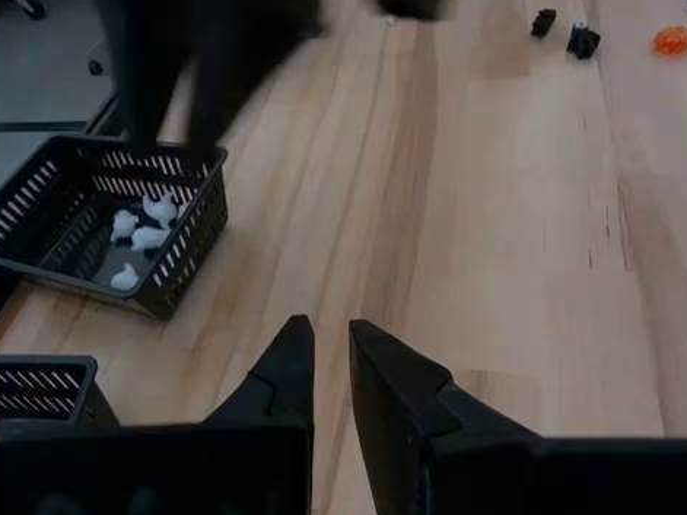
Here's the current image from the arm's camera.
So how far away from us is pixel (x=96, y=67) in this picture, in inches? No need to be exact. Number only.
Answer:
91
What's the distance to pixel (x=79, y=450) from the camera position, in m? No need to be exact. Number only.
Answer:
0.03
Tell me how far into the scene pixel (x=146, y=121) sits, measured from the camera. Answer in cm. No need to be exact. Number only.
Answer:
19
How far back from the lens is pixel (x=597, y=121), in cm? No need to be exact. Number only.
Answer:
33
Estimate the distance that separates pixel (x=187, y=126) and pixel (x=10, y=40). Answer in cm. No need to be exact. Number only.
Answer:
343
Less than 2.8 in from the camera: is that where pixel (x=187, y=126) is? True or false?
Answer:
False
